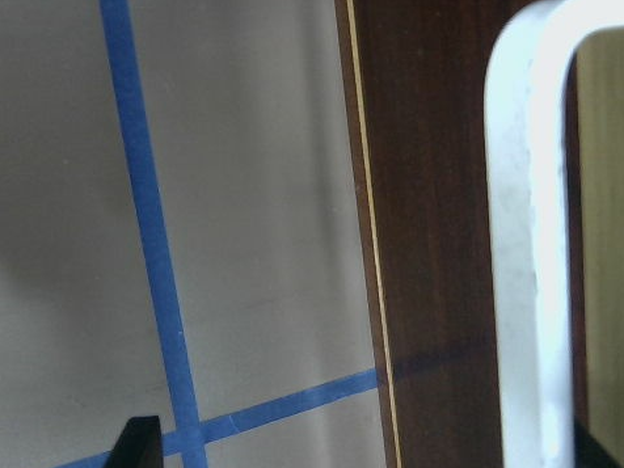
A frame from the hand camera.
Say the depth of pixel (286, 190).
roughly 10.1 in

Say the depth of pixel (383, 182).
roughly 9.6 in

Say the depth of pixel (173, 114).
roughly 9.2 in

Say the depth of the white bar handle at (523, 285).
roughly 4.6 in

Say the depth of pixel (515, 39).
roughly 4.3 in

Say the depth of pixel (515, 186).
roughly 4.5 in

